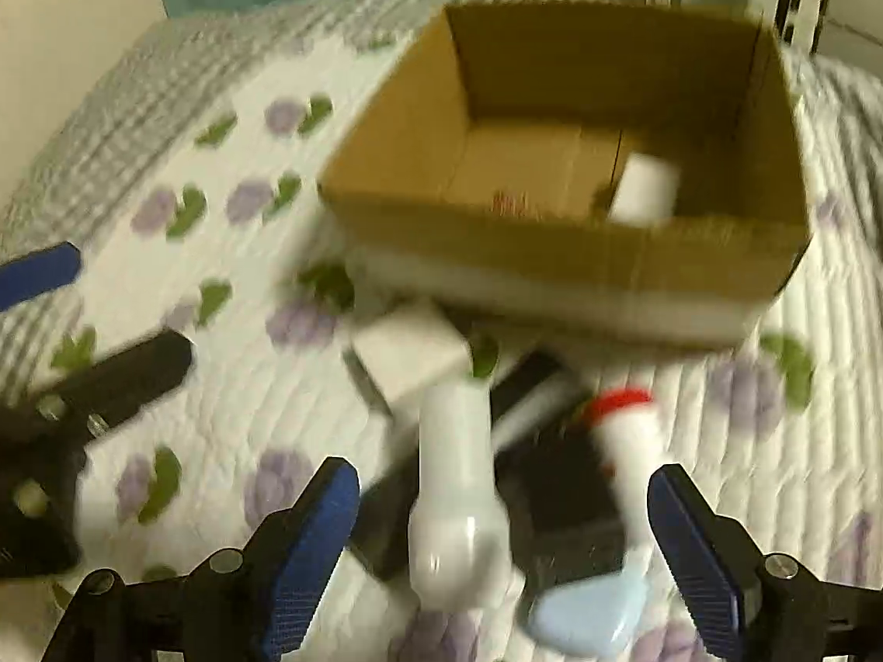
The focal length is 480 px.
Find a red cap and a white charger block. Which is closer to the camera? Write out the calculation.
Red cap: at (623, 398), depth ~ 21.9 cm
White charger block: at (411, 348), depth ~ 24.6 cm
Comparison: 21.9 < 24.6
Closer to the camera: red cap
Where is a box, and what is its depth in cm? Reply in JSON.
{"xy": [472, 177], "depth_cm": 32.9}
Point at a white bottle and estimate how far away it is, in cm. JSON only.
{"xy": [459, 521], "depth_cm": 17.5}
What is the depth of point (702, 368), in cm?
24.9
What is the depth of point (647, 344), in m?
0.26
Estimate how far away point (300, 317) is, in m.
0.28
